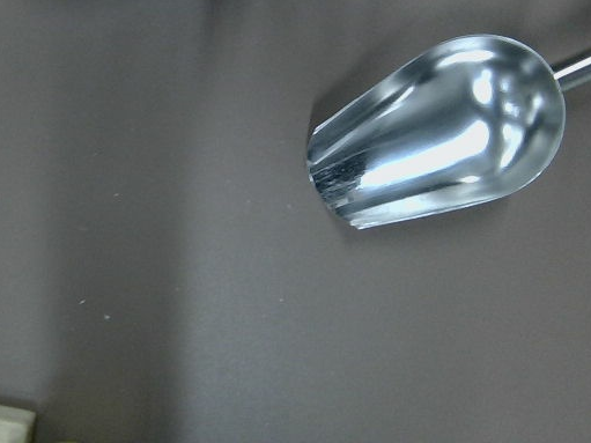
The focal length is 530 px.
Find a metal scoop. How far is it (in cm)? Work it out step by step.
Position in the image: (460, 127)
Edge pixels: (307, 163), (562, 96)
Size in the image = √((562 - 307)² + (163 - 96)²) = 264 px
Real size ≈ 13.9 cm
Depth = focal length × real size / size in the image = 530 × 13.9 / 264 = 27.9 cm
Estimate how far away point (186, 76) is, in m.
0.330
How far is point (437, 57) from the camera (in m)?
0.289
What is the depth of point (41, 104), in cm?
33.4
